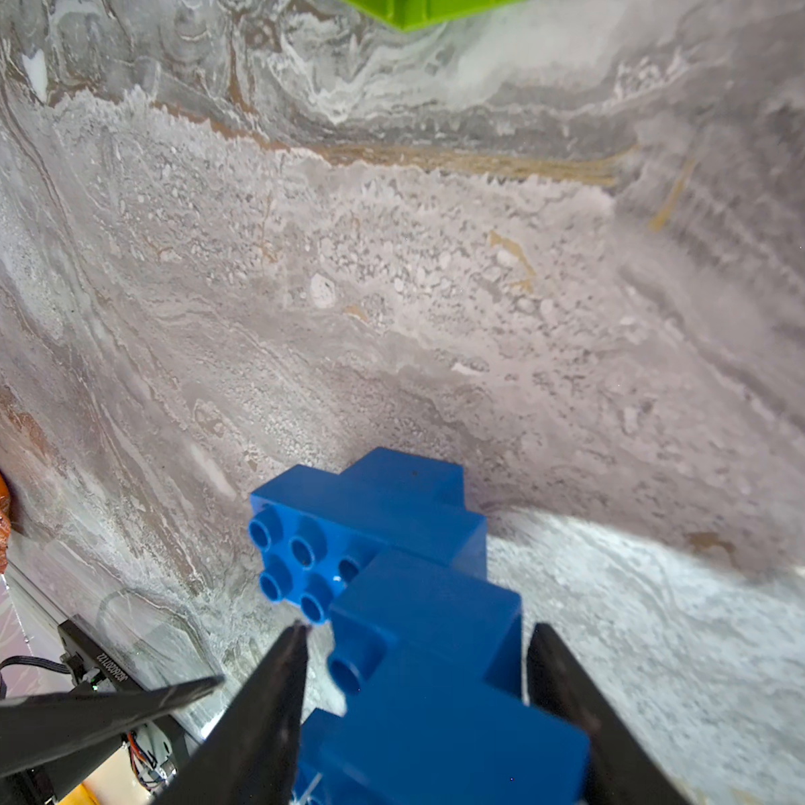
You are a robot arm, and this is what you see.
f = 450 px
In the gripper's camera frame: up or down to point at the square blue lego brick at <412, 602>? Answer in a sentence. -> It's up.
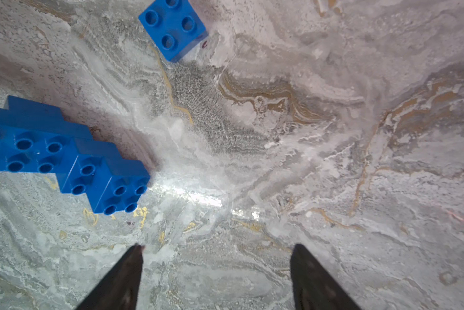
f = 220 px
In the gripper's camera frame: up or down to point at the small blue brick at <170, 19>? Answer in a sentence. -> It's up.
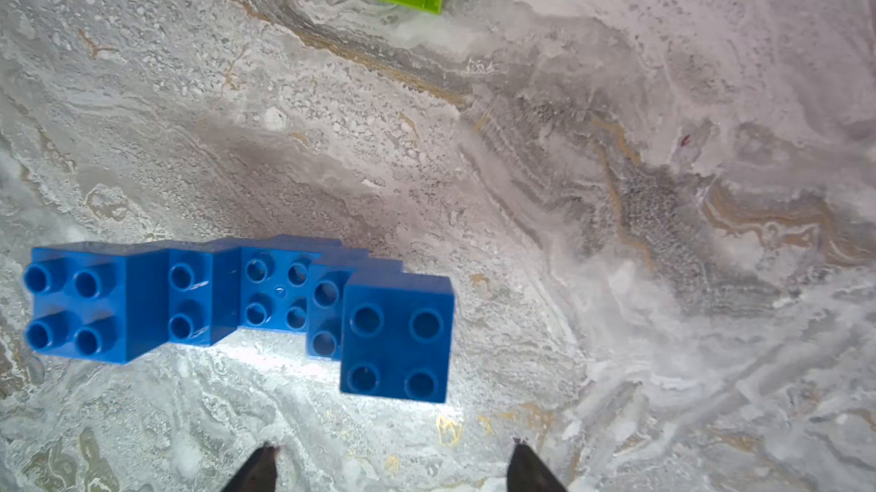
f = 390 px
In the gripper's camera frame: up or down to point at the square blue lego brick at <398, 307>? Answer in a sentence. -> It's up.
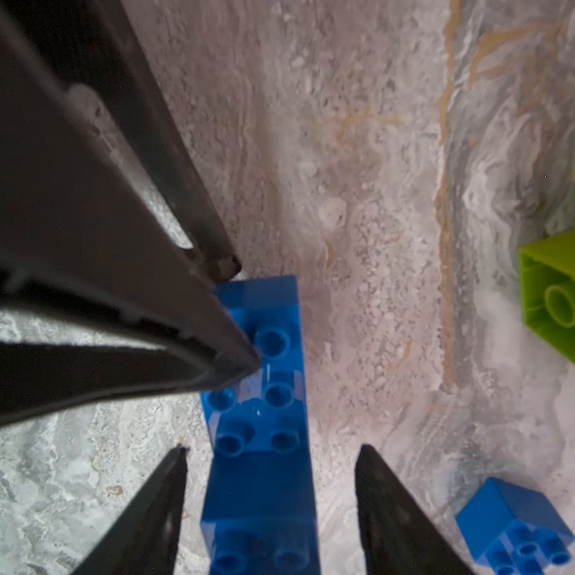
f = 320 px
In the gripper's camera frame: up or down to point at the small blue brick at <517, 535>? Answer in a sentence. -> It's down.
